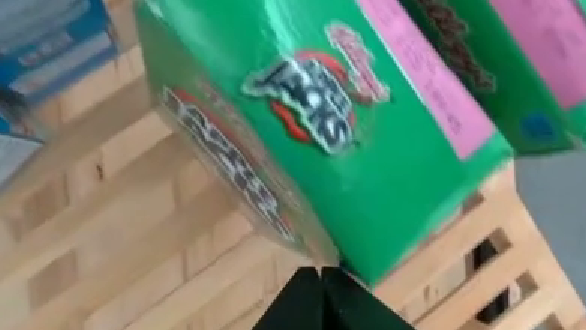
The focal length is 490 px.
Let me know the depth of pixel [14, 171]. Round it.
18 cm

Work out how far the green box at [309, 114] is from the camera's viewpoint. Round it.
9 cm

What is the true 3D distance from pixel [313, 291] to the green box at [309, 114]? Round it.
3 cm

Is pixel [444, 309] at less than 30 cm from the camera?
yes

Estimate depth: pixel [68, 81]. Round it.
18 cm

